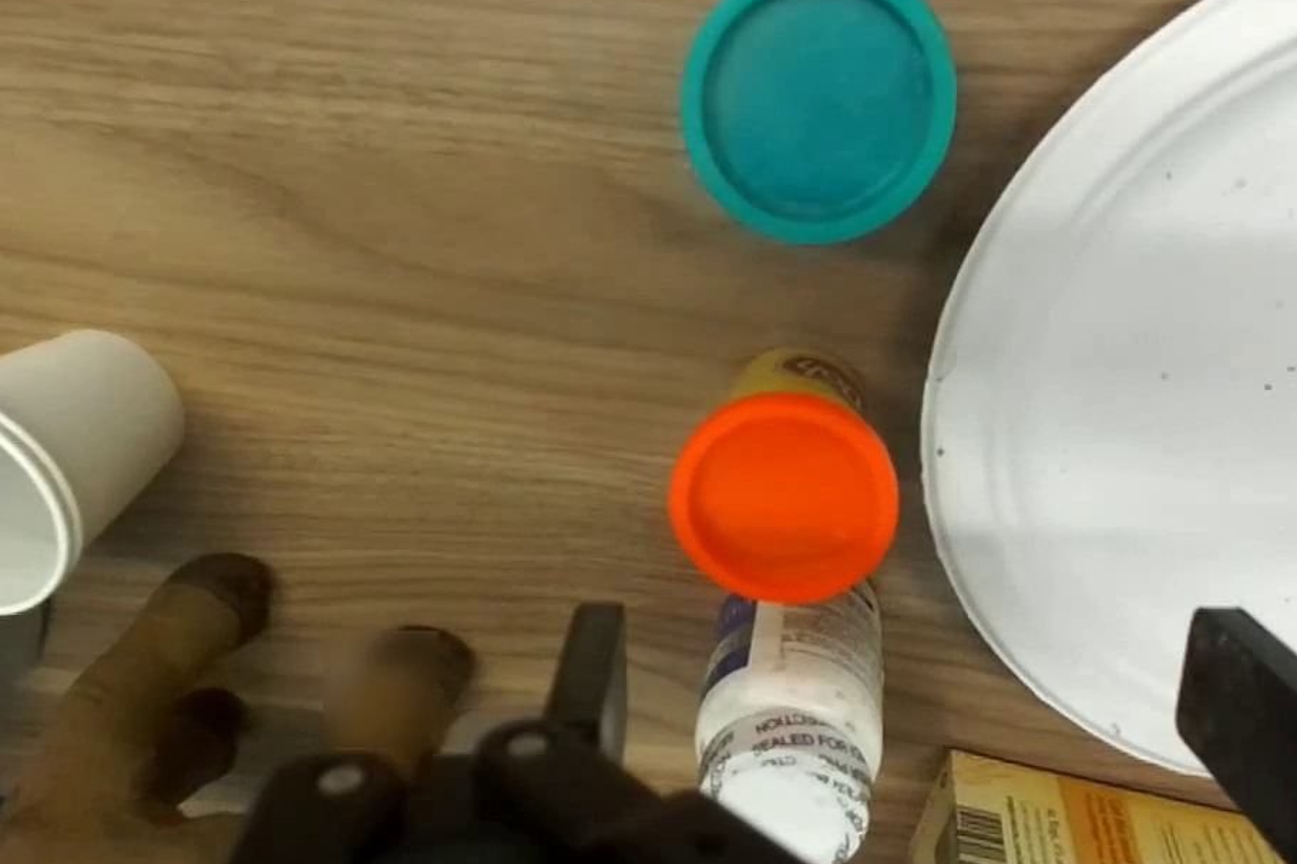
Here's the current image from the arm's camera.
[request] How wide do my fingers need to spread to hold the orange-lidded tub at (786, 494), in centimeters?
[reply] about 5.1 centimeters
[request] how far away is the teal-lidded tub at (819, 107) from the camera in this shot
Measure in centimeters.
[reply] about 19.6 centimeters
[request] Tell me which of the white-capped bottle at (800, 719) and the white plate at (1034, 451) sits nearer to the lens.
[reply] the white-capped bottle
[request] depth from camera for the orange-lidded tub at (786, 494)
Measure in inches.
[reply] about 9.2 inches
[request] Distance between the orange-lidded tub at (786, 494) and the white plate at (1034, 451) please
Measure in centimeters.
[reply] about 7.7 centimeters
